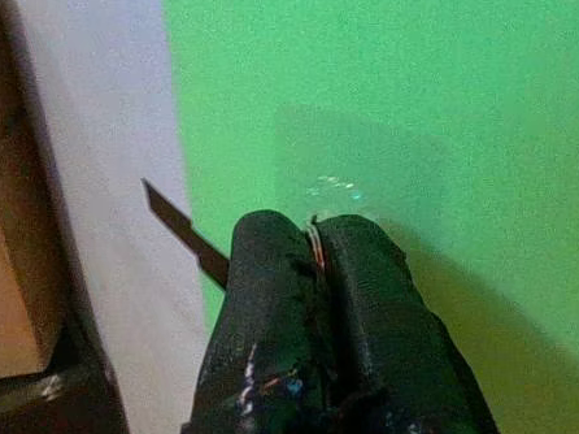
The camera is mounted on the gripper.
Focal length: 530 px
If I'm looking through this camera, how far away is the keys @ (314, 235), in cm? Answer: Depth: 10.2 centimeters.
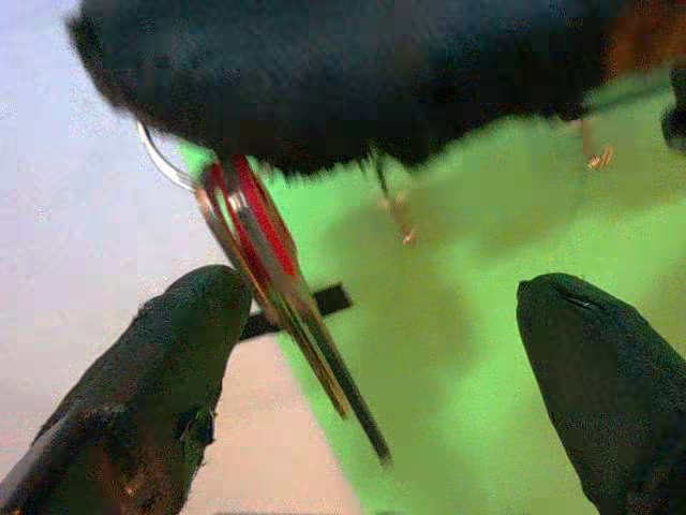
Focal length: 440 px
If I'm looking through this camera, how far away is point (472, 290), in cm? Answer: Depth: 24.2 centimeters.
